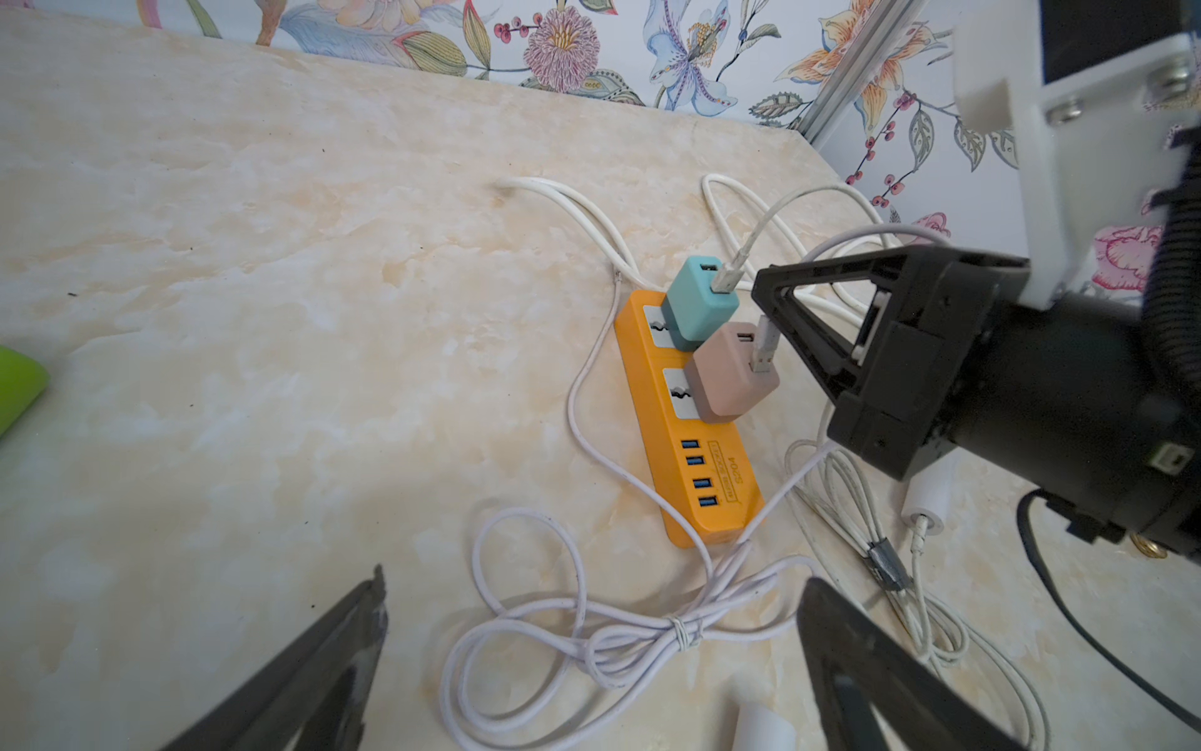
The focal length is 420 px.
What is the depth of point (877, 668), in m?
0.071
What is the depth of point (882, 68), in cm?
63.9
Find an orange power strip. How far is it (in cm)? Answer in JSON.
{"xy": [702, 473], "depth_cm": 23.1}
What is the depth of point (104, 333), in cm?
20.3
